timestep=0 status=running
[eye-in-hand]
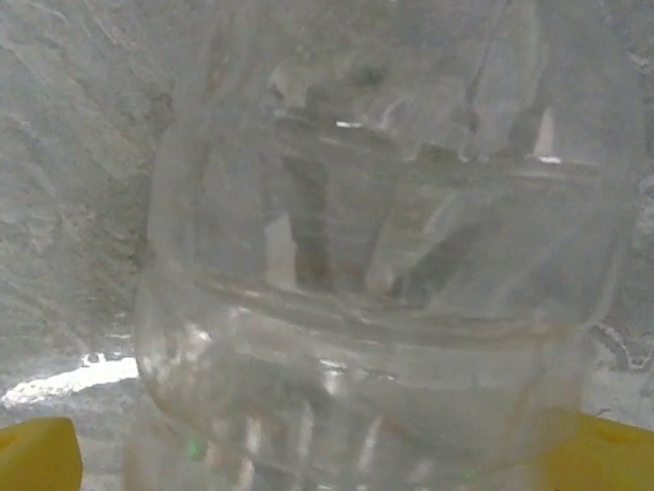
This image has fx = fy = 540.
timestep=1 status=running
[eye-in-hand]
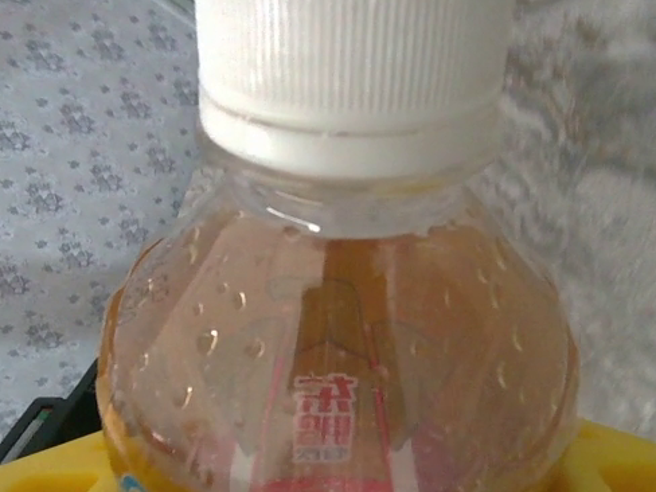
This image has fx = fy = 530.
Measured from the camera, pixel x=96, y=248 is 74.2 centimetres away.
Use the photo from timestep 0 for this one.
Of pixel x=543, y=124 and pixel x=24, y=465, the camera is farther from pixel x=543, y=124.
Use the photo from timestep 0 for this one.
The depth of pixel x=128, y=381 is 12.0 centimetres.
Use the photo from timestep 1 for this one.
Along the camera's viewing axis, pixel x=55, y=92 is 69.5 centimetres out.
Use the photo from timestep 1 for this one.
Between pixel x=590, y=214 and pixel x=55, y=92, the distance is 66.7 centimetres.
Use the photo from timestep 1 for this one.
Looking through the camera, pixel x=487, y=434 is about 6.6 centimetres away.
